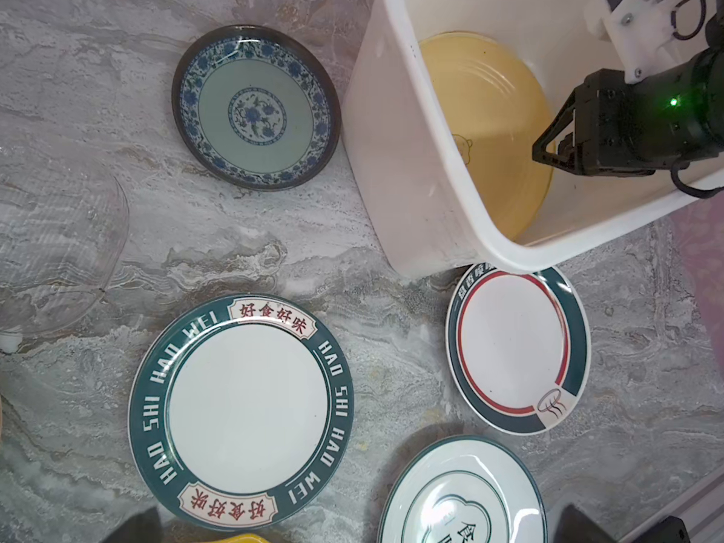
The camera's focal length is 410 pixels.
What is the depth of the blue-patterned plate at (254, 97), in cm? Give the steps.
Physical size ~ 14.8 cm
Opposite edges: (256, 26), (256, 189)
Size in pixels = 189 - 26 = 163 px
Depth = focal length * physical size / size in pixels = 410 * 14.8 / 163 = 37.2 cm
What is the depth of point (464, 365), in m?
0.416
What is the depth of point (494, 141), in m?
0.438
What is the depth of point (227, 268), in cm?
36.6
